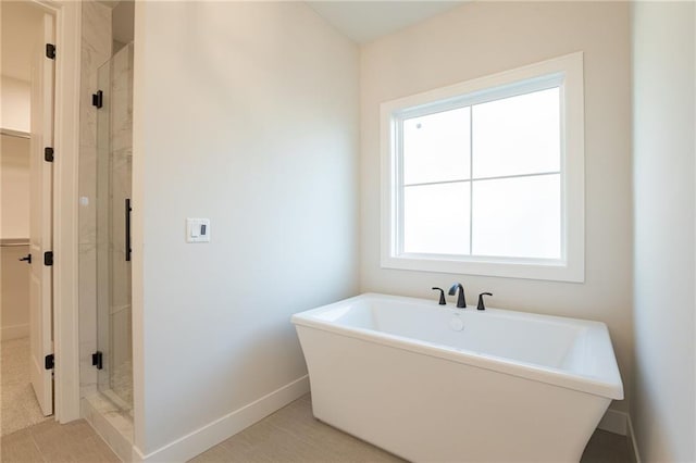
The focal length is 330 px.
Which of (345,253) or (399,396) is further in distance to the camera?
(345,253)

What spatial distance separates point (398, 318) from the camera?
238 cm

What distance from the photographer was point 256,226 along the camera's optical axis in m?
2.02

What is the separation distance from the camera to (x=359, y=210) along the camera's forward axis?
2.86 meters

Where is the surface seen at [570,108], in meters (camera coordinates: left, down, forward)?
(-1.31, -0.73, 1.97)

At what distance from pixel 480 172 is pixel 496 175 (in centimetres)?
12

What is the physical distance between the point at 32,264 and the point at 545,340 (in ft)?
10.7

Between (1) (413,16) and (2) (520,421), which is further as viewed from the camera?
(1) (413,16)

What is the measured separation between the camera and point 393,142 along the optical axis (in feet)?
8.96

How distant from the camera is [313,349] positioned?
6.23 ft

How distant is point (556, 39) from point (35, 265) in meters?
3.54

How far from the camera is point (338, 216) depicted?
263 centimetres

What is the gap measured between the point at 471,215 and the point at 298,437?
1826 millimetres

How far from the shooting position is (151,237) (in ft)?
5.08

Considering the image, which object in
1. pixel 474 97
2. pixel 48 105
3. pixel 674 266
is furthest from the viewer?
pixel 474 97

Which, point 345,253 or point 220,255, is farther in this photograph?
point 345,253

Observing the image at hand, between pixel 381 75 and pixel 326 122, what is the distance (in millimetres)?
679

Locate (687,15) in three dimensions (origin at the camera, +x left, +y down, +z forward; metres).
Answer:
(-0.82, -0.52, 0.80)

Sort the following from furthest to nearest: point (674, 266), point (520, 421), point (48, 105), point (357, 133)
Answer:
1. point (357, 133)
2. point (48, 105)
3. point (520, 421)
4. point (674, 266)

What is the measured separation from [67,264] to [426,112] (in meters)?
2.62

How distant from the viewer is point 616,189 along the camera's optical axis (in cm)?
185

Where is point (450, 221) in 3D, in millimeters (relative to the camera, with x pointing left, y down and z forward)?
(-784, -79, 2543)

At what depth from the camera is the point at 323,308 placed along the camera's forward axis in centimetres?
214
